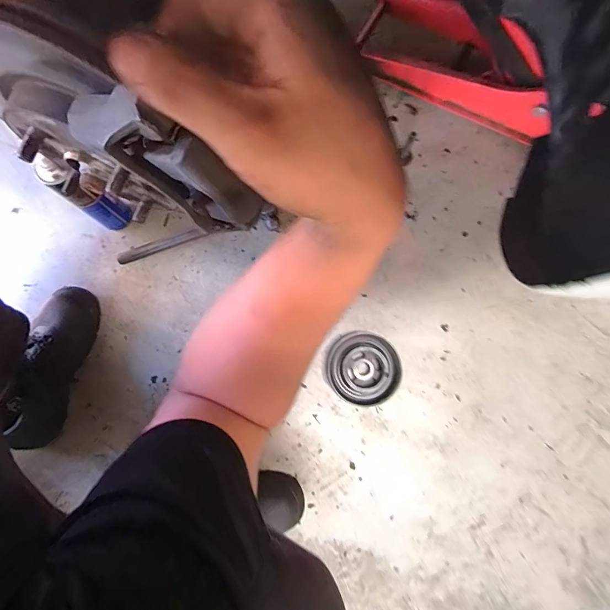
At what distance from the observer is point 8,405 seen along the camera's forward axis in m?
0.556

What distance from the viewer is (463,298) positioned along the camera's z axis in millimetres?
718

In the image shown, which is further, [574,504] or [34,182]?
[34,182]

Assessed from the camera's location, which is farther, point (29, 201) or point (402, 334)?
point (29, 201)

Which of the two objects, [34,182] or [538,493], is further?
[34,182]

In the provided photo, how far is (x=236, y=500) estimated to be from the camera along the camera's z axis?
0.761ft

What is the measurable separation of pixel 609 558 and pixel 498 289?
50.5cm

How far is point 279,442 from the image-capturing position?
673 mm

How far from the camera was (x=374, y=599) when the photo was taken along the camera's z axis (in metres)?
0.638

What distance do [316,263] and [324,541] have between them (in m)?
0.651

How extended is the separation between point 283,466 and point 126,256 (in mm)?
535

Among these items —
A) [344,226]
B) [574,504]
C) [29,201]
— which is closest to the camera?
[344,226]

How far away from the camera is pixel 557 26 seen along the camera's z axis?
29.4 cm

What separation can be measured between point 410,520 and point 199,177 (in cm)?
68.3

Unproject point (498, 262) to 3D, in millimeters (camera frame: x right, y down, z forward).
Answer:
(401, -88, 734)

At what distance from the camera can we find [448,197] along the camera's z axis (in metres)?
0.764

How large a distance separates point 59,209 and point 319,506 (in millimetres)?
823

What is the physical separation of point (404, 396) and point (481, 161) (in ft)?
1.756

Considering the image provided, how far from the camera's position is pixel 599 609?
57.8 centimetres

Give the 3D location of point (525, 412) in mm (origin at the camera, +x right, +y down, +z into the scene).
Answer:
(418, 205, 672)

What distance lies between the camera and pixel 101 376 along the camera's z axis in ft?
2.348

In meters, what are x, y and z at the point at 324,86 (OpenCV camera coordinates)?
(0.007, -0.083, 0.135)

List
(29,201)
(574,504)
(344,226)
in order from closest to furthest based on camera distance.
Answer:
(344,226)
(574,504)
(29,201)
